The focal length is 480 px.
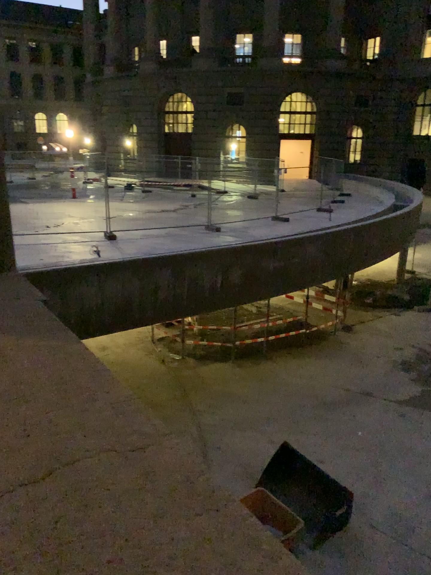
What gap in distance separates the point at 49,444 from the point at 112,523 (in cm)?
22

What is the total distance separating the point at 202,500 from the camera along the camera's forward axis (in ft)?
2.21

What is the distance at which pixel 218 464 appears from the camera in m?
0.77

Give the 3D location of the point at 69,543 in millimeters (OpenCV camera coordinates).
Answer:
(-182, 329, 598)

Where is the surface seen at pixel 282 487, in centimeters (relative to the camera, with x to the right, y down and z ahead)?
(10, 30, 70)

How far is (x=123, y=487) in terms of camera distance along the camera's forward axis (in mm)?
688

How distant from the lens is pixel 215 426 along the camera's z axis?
0.91 m

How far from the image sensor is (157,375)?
1116 mm

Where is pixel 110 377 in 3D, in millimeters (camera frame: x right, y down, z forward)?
(-227, 209, 1034)

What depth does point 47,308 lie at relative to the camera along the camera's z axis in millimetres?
1461

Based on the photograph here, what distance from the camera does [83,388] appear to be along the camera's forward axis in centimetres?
96

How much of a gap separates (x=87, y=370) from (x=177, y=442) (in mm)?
329

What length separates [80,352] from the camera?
114cm

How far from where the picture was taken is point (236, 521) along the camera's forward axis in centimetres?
64
